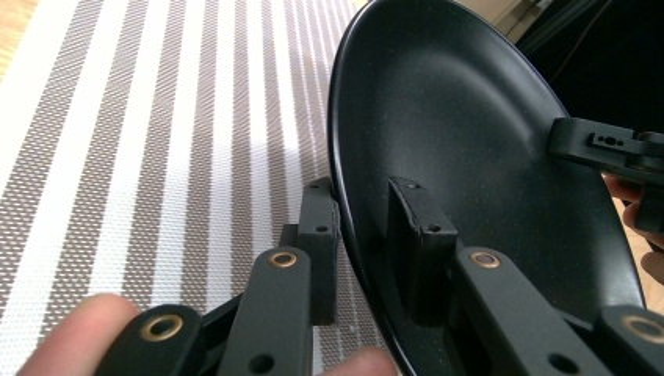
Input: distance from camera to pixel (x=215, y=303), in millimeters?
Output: 155 millimeters.
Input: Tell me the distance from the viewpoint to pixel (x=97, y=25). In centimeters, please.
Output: Maybe 19.2 centimeters.
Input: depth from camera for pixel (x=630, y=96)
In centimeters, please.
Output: I'd say 113.7 centimeters.
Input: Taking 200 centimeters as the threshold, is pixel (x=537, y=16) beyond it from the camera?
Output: no
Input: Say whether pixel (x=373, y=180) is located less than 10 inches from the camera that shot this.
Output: yes
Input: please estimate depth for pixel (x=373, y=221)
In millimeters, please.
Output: About 112 millimeters.
